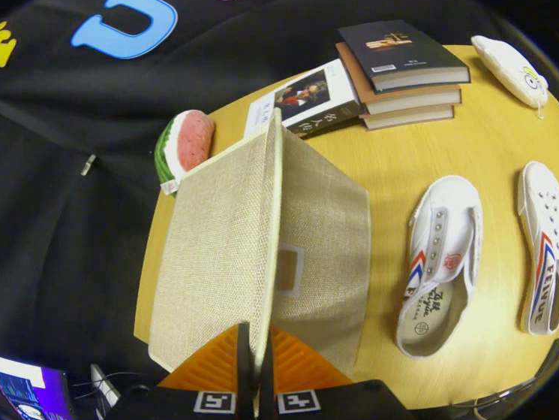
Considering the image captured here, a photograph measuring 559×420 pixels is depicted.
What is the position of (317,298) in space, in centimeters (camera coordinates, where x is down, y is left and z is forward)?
(7.8, -3.0, 17.7)

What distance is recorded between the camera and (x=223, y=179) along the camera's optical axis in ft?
0.70

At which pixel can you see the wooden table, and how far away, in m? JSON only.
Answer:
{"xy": [407, 149], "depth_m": 0.352}

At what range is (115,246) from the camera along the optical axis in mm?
880

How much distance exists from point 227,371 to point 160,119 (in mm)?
956

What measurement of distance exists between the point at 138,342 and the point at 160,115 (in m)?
1.12

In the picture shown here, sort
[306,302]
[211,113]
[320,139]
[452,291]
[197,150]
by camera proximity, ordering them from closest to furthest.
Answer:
[306,302]
[452,291]
[320,139]
[197,150]
[211,113]

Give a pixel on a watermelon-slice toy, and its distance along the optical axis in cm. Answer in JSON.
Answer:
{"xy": [186, 146], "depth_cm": 53.9}

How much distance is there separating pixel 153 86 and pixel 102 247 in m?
0.76

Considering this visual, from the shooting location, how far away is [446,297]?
0.749 ft

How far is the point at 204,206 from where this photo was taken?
22.1cm

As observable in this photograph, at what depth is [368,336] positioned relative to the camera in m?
0.28

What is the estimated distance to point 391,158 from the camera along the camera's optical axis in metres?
0.36

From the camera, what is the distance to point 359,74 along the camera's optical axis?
1.147 feet

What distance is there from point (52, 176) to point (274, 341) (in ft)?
3.65

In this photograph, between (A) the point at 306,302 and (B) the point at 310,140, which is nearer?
(A) the point at 306,302

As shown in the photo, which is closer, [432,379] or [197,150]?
[432,379]

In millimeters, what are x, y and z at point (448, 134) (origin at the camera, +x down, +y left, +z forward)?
(-146, -280, 317)

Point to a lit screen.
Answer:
(32, 390)

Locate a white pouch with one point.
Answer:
[512, 71]

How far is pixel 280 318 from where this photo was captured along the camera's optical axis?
142 millimetres
